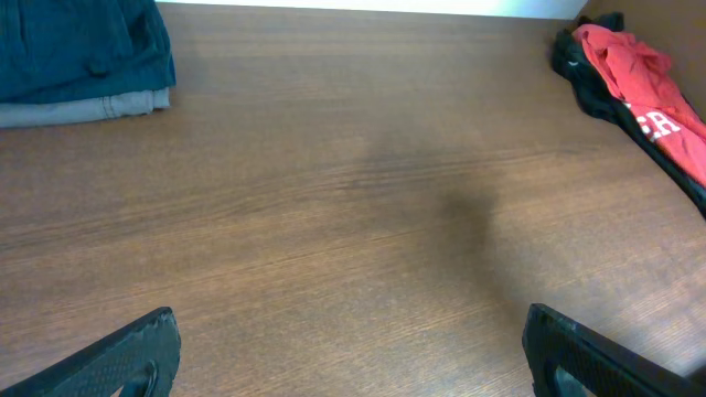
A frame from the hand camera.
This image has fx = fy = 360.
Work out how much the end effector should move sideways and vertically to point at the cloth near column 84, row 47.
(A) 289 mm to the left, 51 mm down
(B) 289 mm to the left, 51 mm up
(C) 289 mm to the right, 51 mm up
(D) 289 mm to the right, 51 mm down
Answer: B
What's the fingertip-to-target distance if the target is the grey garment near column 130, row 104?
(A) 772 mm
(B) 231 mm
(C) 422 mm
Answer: C
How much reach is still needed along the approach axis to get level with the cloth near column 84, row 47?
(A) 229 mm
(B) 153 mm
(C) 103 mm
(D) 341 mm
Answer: D
